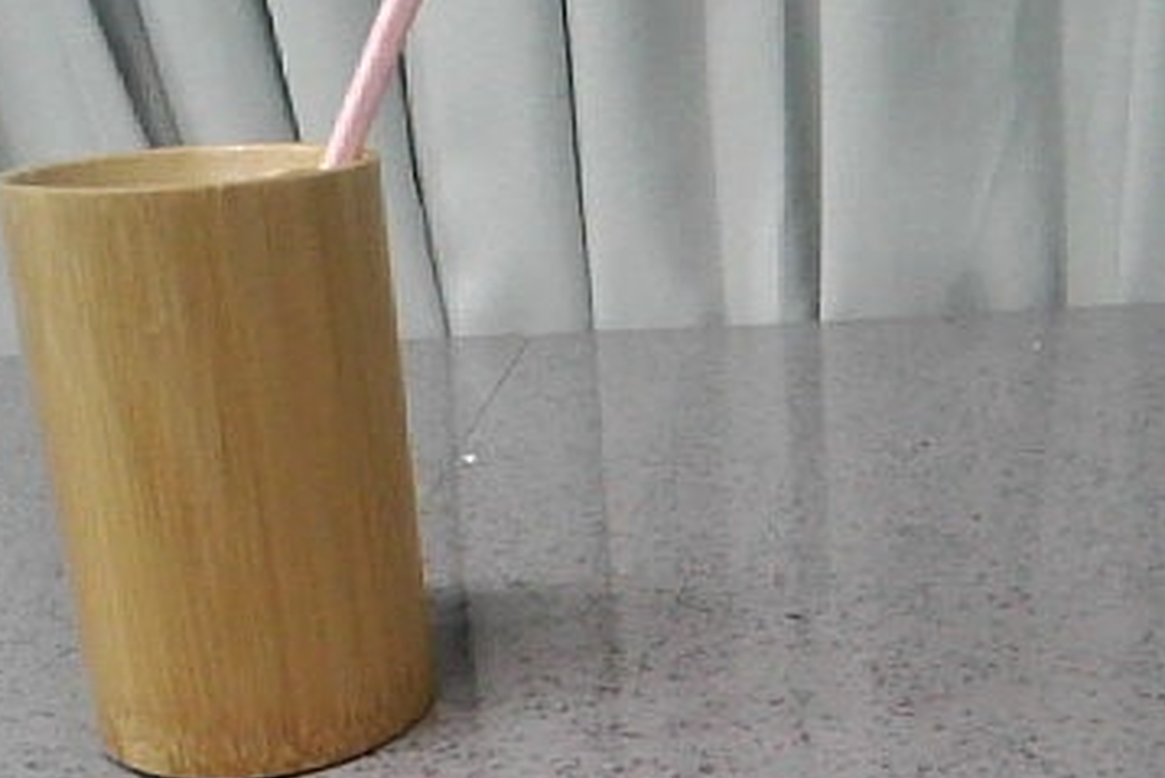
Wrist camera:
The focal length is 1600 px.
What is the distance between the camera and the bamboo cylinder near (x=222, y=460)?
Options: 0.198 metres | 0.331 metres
0.331 metres
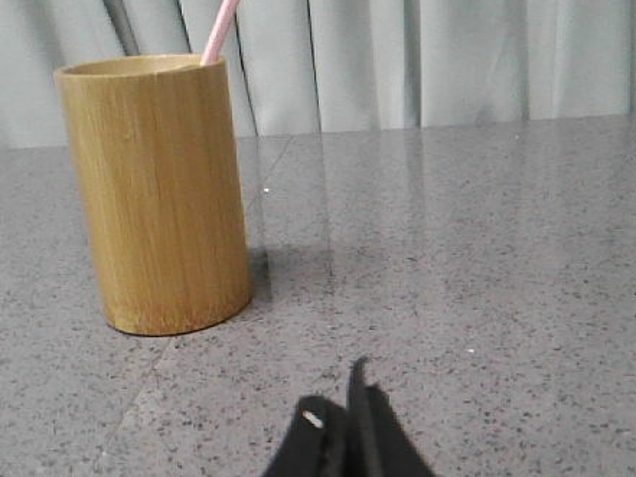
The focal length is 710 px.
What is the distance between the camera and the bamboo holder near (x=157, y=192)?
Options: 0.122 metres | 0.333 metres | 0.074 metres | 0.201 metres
0.333 metres
